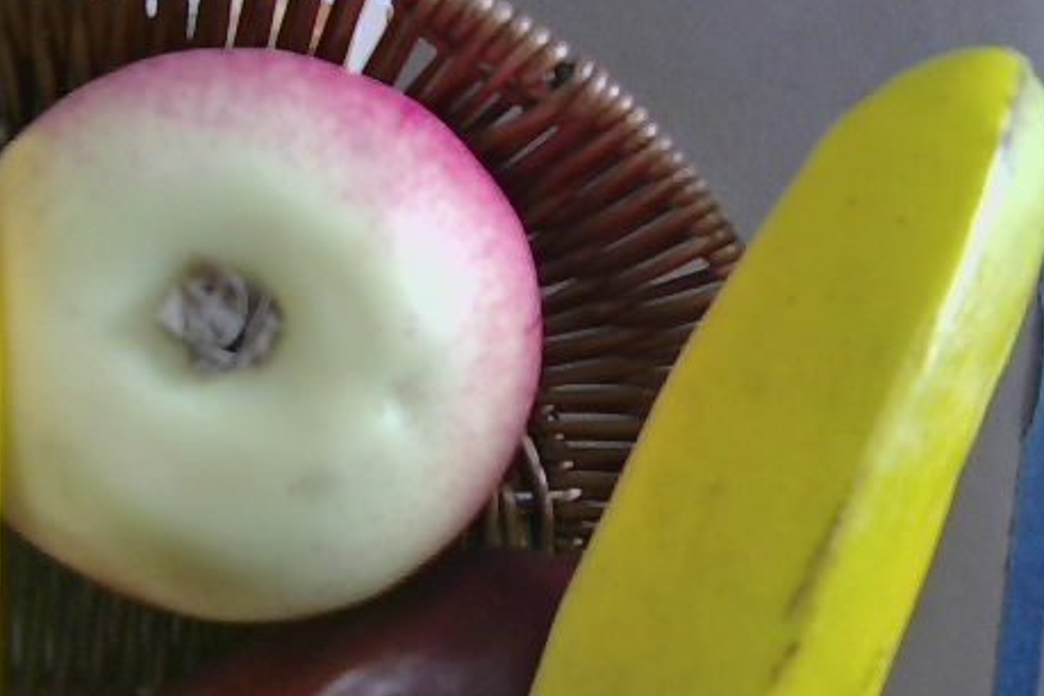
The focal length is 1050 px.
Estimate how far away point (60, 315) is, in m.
0.121
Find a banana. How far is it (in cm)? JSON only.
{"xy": [728, 626], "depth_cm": 9.8}
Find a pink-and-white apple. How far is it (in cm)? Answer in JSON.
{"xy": [269, 292], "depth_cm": 12.4}
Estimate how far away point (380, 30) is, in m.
0.169
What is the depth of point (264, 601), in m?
0.132
